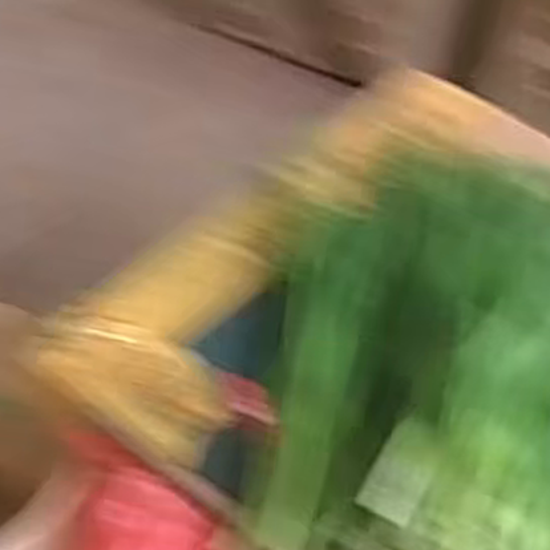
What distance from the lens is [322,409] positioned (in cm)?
69.2

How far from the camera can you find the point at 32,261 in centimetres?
131.7

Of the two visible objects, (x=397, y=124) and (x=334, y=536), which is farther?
(x=397, y=124)

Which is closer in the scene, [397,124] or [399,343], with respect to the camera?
[399,343]

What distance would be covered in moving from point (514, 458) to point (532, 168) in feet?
1.224

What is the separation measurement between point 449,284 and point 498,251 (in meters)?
0.048

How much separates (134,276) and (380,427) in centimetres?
23.7

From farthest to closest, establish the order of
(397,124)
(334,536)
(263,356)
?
1. (397,124)
2. (263,356)
3. (334,536)

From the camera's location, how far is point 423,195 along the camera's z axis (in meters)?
0.857

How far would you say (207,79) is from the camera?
5.303ft

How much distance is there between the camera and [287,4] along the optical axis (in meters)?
1.593

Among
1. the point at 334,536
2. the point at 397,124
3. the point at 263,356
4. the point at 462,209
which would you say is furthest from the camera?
the point at 397,124

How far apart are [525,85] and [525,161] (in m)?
0.531

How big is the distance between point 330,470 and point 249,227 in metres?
0.251

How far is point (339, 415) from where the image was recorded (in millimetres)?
682

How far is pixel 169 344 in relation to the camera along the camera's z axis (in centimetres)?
73.9

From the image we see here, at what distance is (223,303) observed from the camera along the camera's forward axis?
77.1cm

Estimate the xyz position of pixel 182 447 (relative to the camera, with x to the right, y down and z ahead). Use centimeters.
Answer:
(-6.0, 11.2, 68.8)

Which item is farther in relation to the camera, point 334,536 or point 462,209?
point 462,209

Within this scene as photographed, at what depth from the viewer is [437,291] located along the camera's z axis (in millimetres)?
745

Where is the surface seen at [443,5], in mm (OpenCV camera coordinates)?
(222, -356, 1478)

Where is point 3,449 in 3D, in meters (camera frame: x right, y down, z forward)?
(-0.235, 0.151, 0.904)

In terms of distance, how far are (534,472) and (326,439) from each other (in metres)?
0.128
